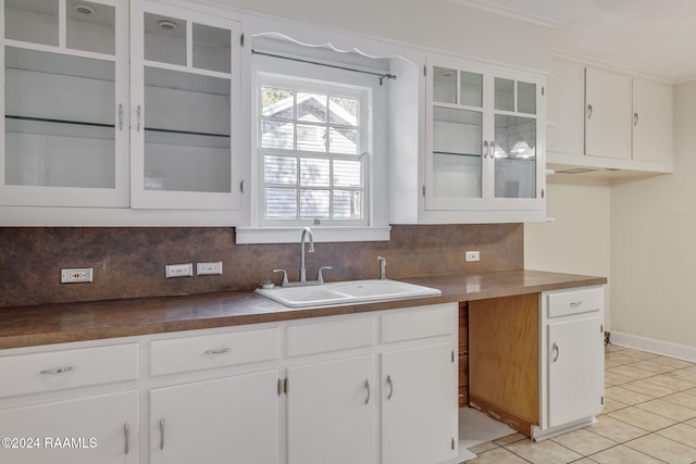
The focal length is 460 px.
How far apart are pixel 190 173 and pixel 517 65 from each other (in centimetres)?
216

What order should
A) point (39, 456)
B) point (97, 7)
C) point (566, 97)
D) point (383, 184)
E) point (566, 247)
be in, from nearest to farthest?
point (39, 456) → point (97, 7) → point (383, 184) → point (566, 97) → point (566, 247)

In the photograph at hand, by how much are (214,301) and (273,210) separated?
0.75 m

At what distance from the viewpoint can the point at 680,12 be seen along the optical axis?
2826mm

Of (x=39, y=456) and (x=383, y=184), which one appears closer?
(x=39, y=456)

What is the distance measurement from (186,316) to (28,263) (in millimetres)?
849

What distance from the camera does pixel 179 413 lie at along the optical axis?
1.69 meters

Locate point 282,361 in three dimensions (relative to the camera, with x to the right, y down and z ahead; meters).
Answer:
(-0.27, 0.52, 1.87)

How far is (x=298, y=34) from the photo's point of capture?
233cm

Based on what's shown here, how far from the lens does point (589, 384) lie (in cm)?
278

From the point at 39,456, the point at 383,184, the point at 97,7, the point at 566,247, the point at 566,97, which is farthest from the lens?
the point at 566,247

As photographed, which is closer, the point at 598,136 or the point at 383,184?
the point at 383,184

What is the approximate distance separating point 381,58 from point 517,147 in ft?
3.54

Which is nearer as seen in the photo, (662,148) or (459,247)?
(459,247)

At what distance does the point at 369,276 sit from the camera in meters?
2.85

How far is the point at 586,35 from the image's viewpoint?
320 centimetres

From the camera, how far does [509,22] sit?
9.66 feet

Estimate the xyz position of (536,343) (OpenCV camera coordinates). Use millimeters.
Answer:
(1068, 634, 2621)

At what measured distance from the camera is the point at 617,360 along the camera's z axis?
4156mm

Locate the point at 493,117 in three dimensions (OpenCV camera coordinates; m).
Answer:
(0.91, -0.71, 2.89)

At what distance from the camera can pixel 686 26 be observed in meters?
3.03

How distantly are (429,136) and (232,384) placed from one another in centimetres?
174

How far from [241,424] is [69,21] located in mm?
1757
